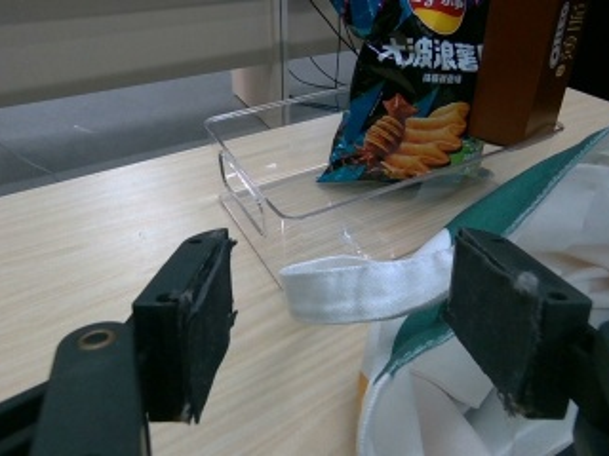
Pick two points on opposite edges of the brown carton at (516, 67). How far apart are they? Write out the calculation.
Actual span ≈ 6.1 cm
Edges: (482, 61), (568, 77)
Span in pixels = √((568 − 482)² + (77 − 61)²) = 87 px
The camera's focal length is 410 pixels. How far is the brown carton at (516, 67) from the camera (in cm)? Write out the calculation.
Distance from the camera = focal length × actual span ÷ span in pixels = 410 × 6.1 ÷ 87 = 28.7 cm
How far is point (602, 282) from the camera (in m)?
0.282
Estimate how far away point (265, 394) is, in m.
0.239
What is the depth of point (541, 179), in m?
0.171
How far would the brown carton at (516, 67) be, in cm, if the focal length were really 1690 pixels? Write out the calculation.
Distance from the camera = focal length × actual span ÷ span in pixels = 1690 × 6.1 ÷ 87 = 118.5 cm
